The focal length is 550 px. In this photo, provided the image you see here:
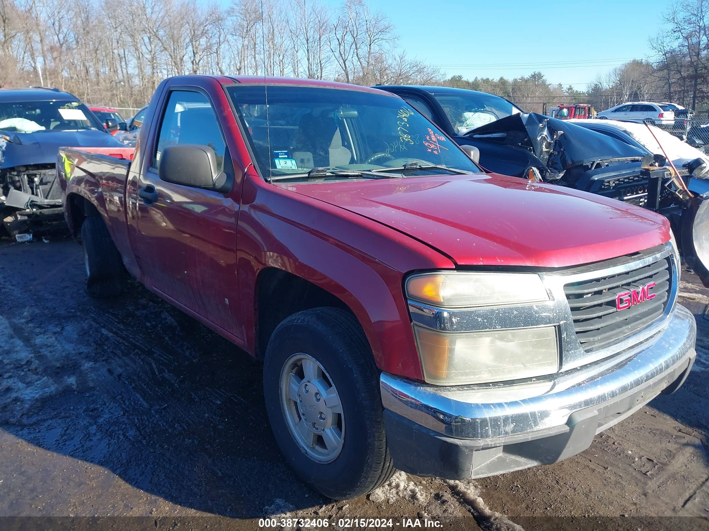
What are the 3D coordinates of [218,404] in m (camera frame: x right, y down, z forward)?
(-0.83, 0.84, 3.31)

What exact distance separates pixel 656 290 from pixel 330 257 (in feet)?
4.80

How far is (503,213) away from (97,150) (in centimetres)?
516

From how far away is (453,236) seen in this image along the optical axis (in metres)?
2.05

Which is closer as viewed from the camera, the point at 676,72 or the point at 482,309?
the point at 482,309

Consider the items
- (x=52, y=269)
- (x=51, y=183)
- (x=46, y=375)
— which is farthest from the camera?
(x=51, y=183)

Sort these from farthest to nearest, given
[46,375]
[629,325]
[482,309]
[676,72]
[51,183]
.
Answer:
[676,72] → [51,183] → [46,375] → [629,325] → [482,309]

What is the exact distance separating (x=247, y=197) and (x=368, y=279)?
96 cm

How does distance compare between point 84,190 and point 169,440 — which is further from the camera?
point 84,190

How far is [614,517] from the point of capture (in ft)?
7.85

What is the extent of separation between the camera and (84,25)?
47.0m

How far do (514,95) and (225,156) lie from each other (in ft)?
105

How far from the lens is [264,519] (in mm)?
2393

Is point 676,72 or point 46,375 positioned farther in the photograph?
point 676,72

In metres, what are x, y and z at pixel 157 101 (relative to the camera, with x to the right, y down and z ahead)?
(-1.37, -1.14, 3.79)

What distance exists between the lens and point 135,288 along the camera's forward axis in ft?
18.0

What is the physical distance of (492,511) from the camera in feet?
7.97

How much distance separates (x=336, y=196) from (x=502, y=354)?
106 centimetres

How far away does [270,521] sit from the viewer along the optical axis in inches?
93.6

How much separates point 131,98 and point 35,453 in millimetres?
49941

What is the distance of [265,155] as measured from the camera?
113 inches

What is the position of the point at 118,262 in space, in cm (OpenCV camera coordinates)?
(-213, -3, 493)

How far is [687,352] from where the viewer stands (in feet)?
8.13
